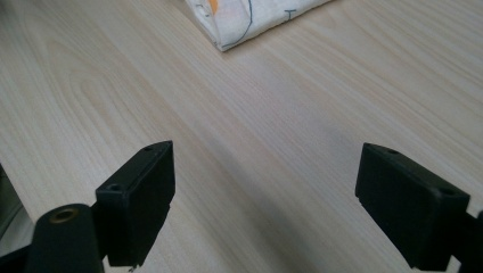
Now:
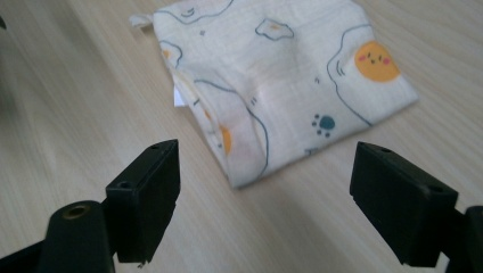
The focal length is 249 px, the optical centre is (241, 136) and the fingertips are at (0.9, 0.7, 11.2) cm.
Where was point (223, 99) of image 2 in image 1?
out of view
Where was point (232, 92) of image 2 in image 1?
out of view
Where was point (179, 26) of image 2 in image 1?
out of view
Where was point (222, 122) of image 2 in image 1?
out of view
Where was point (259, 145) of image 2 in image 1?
[242, 5]
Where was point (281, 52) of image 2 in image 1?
out of view
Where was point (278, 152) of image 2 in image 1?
[261, 12]
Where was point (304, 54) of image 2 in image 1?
out of view
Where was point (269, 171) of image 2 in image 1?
[254, 29]
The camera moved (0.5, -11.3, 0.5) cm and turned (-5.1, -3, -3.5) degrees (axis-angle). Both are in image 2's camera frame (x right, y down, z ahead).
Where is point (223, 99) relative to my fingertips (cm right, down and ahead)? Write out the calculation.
Same point in image 1: out of view, so can't triangulate
Depth: about 16.4 cm
Right of the camera = (x - centre x) * depth / focal length = (223 - 241) * 16.4 / 249 = -1.2 cm
Down from the camera = (y - centre y) * depth / focal length = (99 - 136) * 16.4 / 249 = -2.4 cm
Offset = (right, down, depth) - fingertips = (-1.2, -2.4, 16.4) - (0.9, 0.7, 11.2) = (-2.1, -3.1, 5.2) cm
Is that point where the fingertips would close? no
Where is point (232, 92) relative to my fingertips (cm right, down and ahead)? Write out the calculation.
Same point in image 1: out of view, so can't triangulate
Depth: about 16.7 cm
Right of the camera = (x - centre x) * depth / focal length = (232 - 241) * 16.7 / 249 = -0.6 cm
Down from the camera = (y - centre y) * depth / focal length = (92 - 136) * 16.7 / 249 = -3.0 cm
Offset = (right, down, depth) - fingertips = (-0.6, -3.0, 16.7) - (0.9, 0.7, 11.2) = (-1.5, -3.7, 5.5) cm
Is that point where the fingertips would close? no
